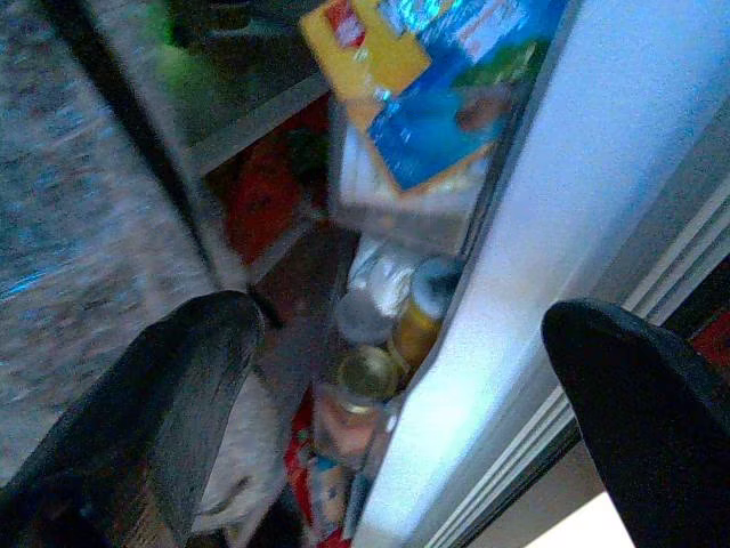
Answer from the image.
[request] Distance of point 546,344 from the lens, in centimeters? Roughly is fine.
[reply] 11 cm.
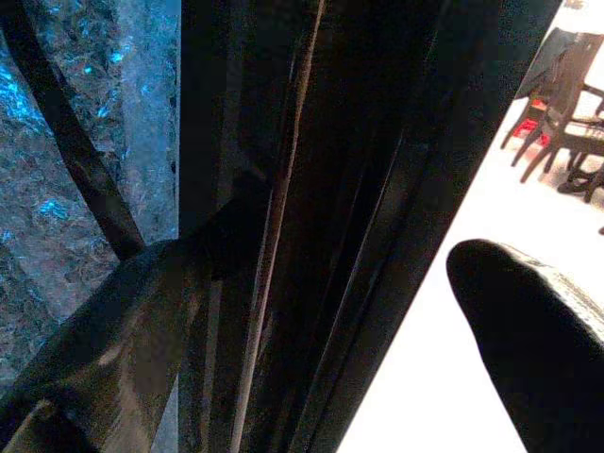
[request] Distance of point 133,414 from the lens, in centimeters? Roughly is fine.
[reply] 6 cm.
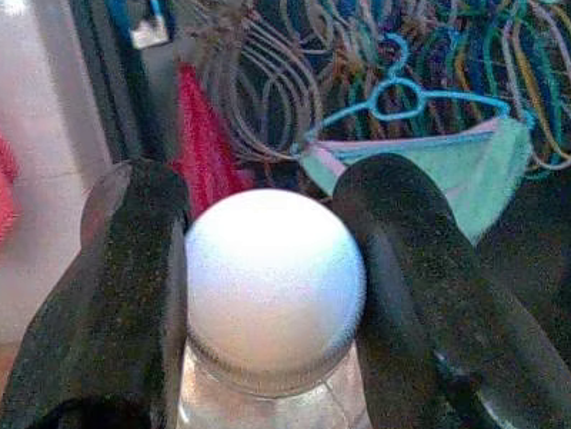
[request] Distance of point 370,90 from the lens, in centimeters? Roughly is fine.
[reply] 66 cm.
